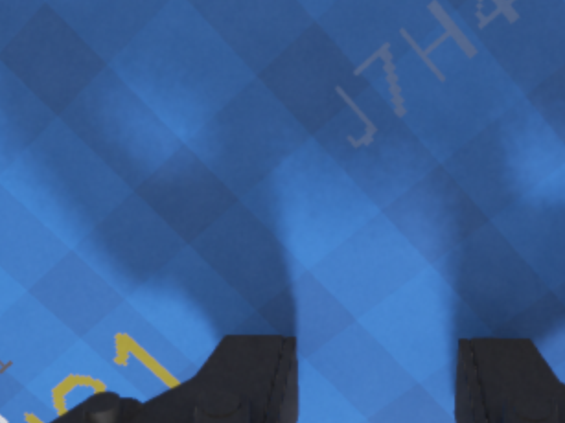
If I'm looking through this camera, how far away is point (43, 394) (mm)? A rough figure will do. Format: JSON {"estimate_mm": 125}
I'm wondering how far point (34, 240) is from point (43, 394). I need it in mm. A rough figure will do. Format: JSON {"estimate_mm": 29}
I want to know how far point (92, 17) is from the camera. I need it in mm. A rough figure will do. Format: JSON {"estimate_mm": 99}
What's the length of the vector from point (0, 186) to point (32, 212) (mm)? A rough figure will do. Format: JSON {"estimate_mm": 6}
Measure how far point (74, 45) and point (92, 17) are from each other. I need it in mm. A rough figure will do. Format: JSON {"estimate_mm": 5}
